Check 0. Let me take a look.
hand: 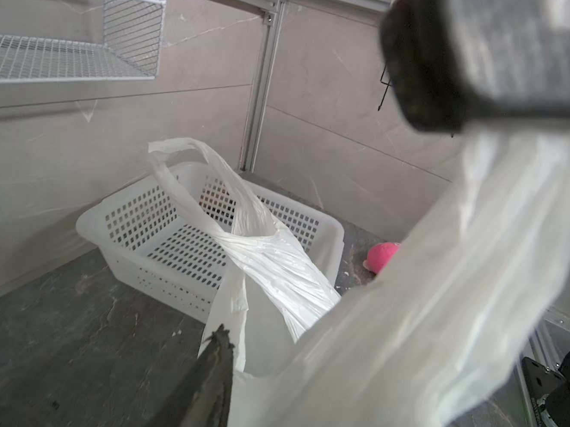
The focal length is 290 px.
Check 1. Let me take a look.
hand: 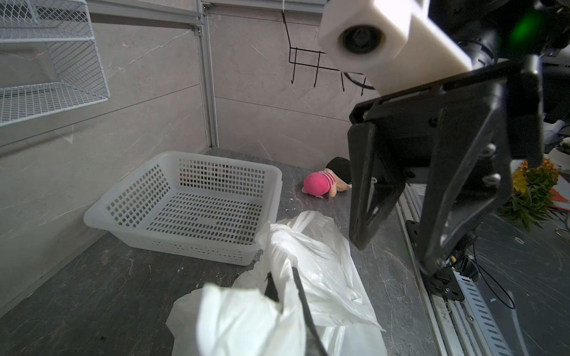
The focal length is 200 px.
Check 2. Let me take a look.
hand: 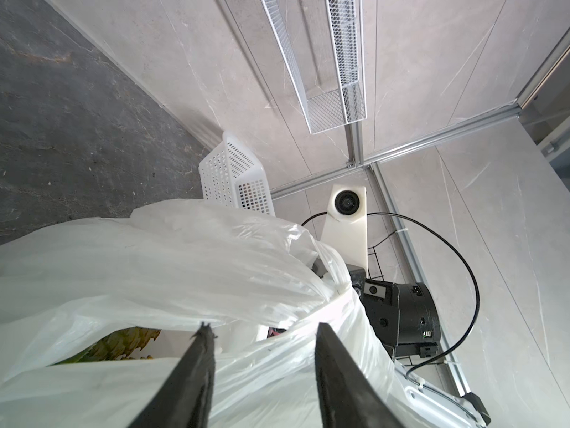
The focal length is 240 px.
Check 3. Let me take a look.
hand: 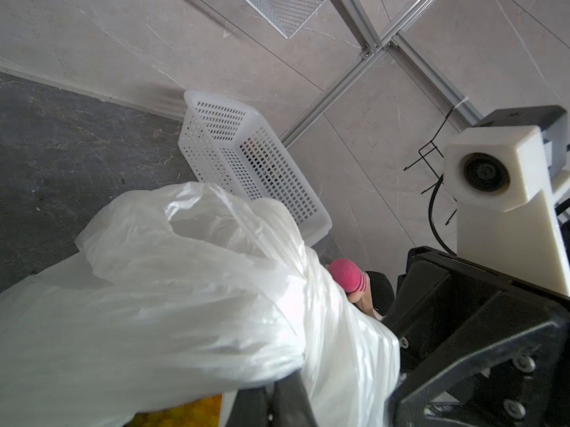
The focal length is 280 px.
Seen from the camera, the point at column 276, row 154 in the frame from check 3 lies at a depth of 68.5 centimetres.
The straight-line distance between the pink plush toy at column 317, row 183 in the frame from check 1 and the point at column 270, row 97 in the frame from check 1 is 35.2 centimetres.
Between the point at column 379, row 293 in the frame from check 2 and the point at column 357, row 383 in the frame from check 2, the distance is 16.7 centimetres.
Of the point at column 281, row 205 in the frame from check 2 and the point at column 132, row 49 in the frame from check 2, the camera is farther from the point at column 281, row 205 in the frame from check 2.
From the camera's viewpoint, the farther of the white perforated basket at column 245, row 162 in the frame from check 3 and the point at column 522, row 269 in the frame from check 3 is the white perforated basket at column 245, row 162 in the frame from check 3.
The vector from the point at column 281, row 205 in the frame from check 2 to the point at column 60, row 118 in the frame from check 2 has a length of 82.8 centimetres.
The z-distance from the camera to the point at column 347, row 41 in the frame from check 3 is 76.7 centimetres.
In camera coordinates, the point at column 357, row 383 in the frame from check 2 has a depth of 6.6 centimetres.
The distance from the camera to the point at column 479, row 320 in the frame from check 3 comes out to 12.8 centimetres.
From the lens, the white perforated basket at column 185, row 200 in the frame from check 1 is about 56.2 centimetres away.
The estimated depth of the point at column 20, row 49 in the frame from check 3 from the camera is 38.2 centimetres.
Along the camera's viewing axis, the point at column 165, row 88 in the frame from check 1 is 61.0 centimetres out.
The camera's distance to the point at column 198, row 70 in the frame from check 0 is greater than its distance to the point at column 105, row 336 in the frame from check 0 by 19.1 centimetres.
